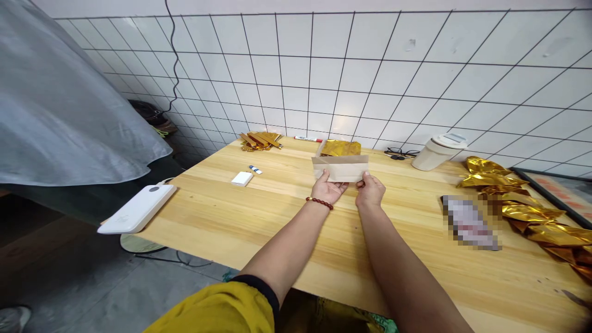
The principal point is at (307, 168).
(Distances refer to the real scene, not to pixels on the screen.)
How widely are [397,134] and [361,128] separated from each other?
0.138m

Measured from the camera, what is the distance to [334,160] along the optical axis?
1.289ft

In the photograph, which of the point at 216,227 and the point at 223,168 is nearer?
the point at 216,227

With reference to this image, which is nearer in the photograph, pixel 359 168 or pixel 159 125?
pixel 359 168

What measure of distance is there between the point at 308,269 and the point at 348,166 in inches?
12.14

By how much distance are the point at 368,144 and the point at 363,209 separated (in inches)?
16.23

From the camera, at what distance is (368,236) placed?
0.996 ft

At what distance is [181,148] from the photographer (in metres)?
1.054

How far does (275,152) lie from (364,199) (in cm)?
40.0

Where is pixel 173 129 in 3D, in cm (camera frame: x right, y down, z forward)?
(-78.1, -29.8, 84.8)

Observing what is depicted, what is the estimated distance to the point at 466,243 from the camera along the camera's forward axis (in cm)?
33.0

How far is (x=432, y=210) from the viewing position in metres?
0.398

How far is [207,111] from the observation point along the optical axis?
2.338ft

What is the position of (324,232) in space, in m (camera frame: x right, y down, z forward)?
(0.036, 0.193, 0.329)

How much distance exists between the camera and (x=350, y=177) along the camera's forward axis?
1.314ft

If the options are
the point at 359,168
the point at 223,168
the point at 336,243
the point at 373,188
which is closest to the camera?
the point at 336,243

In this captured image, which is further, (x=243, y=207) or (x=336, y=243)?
(x=243, y=207)

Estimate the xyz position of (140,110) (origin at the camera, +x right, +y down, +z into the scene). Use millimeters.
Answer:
(-876, -399, 764)

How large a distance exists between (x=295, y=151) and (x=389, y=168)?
0.363 m

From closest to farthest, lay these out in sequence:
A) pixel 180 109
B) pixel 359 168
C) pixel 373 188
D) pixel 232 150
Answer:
pixel 373 188 < pixel 359 168 < pixel 232 150 < pixel 180 109

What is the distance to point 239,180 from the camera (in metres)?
0.428

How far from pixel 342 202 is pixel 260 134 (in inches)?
21.01

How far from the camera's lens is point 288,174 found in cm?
47.5
